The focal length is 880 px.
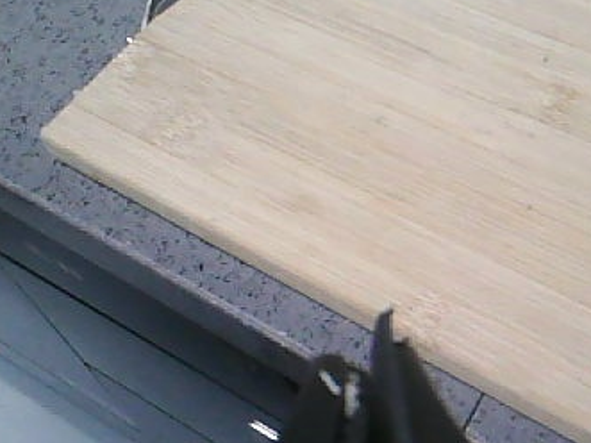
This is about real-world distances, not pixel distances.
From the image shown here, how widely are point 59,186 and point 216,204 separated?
0.258ft

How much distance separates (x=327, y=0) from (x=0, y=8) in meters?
0.171

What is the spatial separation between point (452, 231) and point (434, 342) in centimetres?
4.6

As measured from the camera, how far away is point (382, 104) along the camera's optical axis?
1.208 feet

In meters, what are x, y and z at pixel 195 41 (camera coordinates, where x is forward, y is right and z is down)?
(0.400, -0.045, -0.082)

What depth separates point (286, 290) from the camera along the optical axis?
1.116 ft

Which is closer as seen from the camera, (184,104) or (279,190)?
(279,190)

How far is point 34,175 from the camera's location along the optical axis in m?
0.392

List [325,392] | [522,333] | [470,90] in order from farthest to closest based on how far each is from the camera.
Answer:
[470,90], [522,333], [325,392]

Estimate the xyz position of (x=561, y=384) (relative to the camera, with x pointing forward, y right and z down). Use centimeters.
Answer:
(29.6, 9.0, 5.5)

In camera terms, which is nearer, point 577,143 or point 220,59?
point 577,143

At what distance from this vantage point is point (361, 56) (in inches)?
15.12

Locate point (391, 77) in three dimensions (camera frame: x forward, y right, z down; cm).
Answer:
(37.5, 4.2, -6.2)

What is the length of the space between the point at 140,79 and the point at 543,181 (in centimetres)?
18.0

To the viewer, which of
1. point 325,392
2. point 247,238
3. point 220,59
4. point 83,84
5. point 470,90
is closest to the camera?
point 325,392

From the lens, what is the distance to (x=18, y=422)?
1.229m

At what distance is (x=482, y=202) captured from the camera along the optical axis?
1.105 feet

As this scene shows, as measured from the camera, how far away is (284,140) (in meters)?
0.365

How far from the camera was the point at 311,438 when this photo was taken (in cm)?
9.1

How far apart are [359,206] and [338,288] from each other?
0.119 feet

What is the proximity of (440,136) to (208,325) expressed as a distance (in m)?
0.123

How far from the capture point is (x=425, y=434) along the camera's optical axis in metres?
0.090

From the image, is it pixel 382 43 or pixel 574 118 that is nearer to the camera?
pixel 574 118
